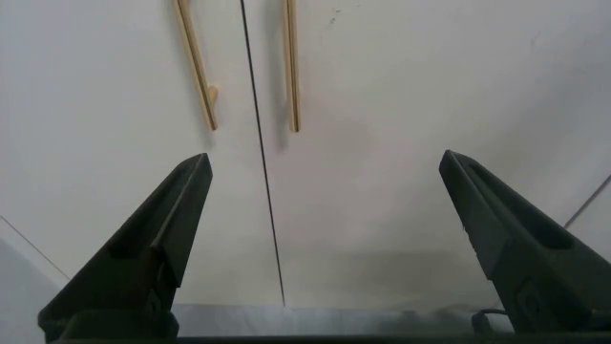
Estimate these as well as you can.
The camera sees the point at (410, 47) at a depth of 24.9 cm.
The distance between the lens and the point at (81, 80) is 27.0 cm.
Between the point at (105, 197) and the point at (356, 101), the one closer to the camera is the point at (356, 101).
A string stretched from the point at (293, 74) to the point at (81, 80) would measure 18.6 cm.
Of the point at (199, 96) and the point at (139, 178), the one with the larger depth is the point at (139, 178).
